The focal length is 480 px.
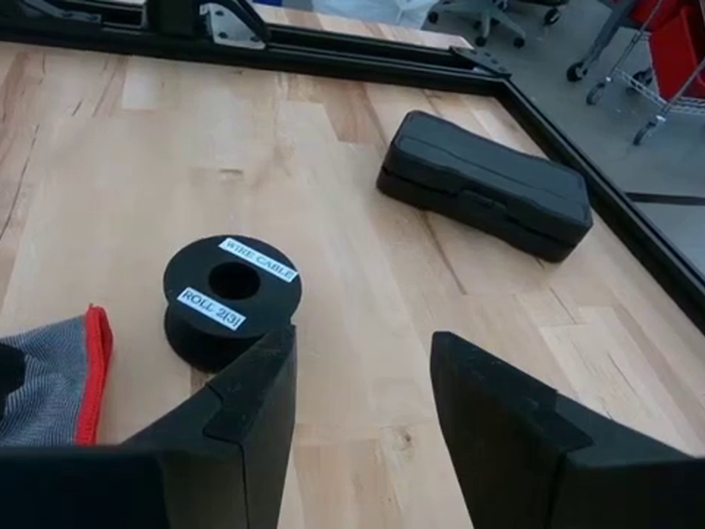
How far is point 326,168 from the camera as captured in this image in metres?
0.381

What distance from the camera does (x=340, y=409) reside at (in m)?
0.237

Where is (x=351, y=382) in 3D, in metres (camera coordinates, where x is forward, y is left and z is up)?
(0.250, 0.001, -0.062)

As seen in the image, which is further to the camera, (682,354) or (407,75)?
(407,75)

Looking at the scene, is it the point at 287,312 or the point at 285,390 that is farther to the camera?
the point at 287,312

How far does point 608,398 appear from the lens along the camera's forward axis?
0.290m

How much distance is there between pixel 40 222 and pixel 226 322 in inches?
5.75

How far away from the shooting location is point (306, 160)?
380mm

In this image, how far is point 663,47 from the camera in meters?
2.585

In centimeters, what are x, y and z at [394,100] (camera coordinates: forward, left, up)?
(49.7, -4.2, 17.0)

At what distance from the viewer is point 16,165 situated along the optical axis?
29.3cm

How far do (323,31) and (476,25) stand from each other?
10.503 feet

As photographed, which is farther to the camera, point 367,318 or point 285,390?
point 367,318

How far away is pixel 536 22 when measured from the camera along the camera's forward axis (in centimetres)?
371.8

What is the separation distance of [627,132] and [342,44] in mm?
2690

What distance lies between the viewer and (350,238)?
1.079ft
